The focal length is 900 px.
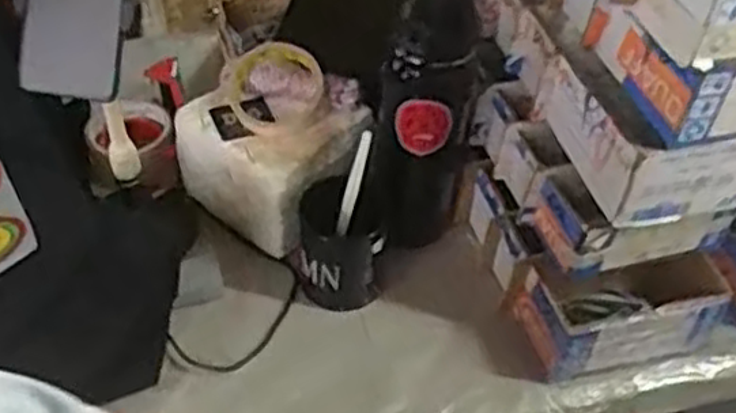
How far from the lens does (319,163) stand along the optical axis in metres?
0.854

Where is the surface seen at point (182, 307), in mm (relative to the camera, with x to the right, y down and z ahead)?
(-171, 93, 840)

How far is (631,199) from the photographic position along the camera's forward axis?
0.689 metres

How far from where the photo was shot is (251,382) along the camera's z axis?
792 mm

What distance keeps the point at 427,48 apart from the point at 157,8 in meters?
0.631

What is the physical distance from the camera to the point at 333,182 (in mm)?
837

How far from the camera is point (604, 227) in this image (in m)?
0.715

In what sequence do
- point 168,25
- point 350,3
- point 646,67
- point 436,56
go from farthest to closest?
1. point 168,25
2. point 350,3
3. point 436,56
4. point 646,67

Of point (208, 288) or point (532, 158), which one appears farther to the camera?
point (208, 288)

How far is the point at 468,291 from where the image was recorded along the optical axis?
0.855 m

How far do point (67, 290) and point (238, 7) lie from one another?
0.476 m

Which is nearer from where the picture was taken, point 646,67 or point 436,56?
point 646,67

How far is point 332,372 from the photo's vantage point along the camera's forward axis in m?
0.797

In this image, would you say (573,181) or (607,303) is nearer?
(573,181)

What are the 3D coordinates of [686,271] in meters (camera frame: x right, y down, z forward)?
(0.287, 0.058, 0.826)

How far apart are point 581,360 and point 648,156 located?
0.701 ft

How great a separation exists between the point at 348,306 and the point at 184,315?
0.151 meters

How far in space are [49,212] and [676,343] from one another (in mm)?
626

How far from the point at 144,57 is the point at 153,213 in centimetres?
42.1

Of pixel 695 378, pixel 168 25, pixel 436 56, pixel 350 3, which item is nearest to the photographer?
pixel 436 56

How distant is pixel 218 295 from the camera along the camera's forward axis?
0.858 m

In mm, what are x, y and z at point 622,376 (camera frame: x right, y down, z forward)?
(223, 149, 809)

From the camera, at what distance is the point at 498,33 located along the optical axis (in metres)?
0.857
